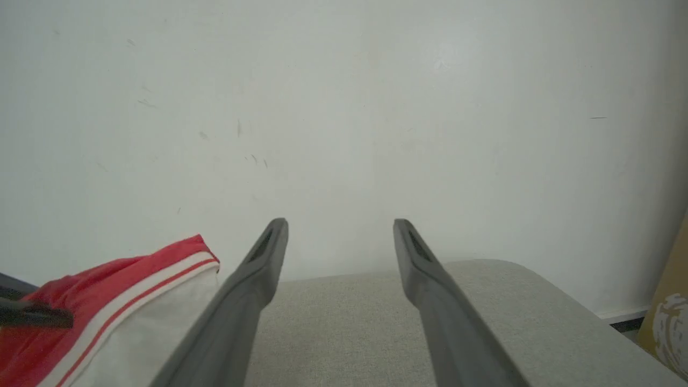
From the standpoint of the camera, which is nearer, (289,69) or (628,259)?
(289,69)

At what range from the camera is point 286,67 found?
42.7 cm

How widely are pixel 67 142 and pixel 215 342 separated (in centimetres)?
60.1

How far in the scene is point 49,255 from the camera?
0.51m

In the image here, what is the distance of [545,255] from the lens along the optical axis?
55.3 cm

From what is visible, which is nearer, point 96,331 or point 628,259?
point 96,331

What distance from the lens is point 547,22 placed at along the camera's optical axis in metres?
0.42

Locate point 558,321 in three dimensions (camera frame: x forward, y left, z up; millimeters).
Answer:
(308, -259, -153)

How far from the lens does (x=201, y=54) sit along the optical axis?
16.22 inches

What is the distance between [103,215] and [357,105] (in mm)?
519

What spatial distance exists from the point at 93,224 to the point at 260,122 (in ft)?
1.27

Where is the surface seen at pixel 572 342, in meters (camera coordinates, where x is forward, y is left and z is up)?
(0.277, -0.251, -0.162)

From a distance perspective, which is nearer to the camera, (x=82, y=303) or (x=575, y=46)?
(x=82, y=303)

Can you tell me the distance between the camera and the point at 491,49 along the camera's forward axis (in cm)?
43.1

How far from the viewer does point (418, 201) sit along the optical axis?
515mm

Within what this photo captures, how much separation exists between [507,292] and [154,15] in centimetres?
66.3

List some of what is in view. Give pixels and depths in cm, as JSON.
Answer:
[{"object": "plain white wall", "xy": [344, 107], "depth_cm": 45.2}]

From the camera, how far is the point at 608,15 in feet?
1.37
